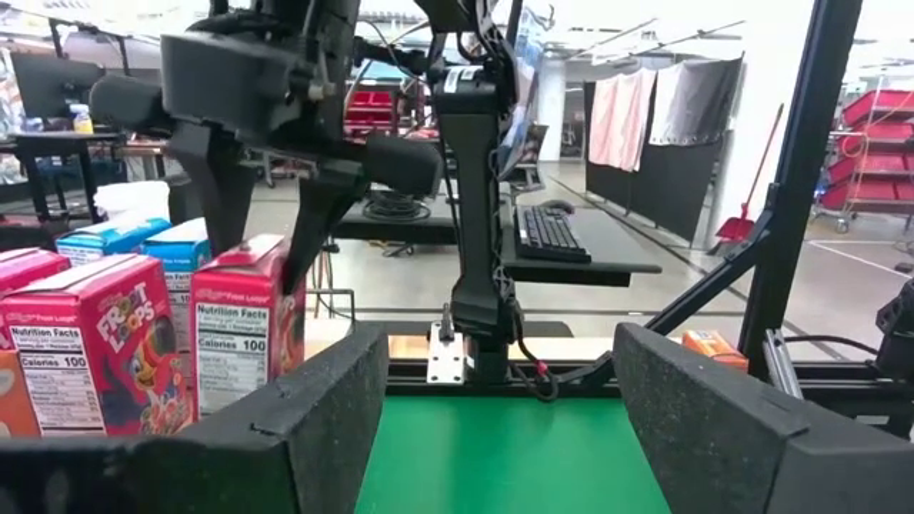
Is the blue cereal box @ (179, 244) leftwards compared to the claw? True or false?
True
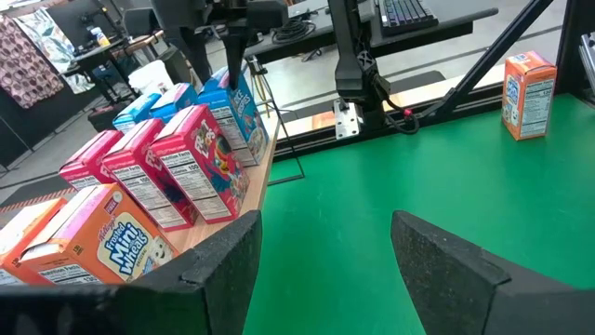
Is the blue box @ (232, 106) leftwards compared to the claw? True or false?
True
